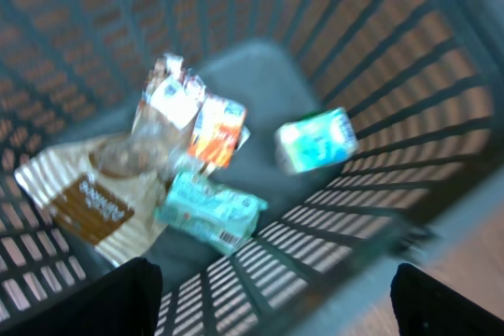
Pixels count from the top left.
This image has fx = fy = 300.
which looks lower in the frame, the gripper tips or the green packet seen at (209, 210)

the gripper tips

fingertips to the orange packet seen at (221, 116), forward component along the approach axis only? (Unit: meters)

0.260 m

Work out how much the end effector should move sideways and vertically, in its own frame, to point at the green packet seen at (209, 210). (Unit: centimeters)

left: 7.3 cm / down: 12.2 cm

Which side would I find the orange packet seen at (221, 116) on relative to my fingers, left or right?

left

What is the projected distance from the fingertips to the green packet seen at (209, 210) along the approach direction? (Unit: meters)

0.218 m

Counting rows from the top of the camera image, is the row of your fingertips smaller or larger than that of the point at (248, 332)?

smaller

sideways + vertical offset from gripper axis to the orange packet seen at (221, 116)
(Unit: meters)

left: 0.058 m / down: 0.025 m

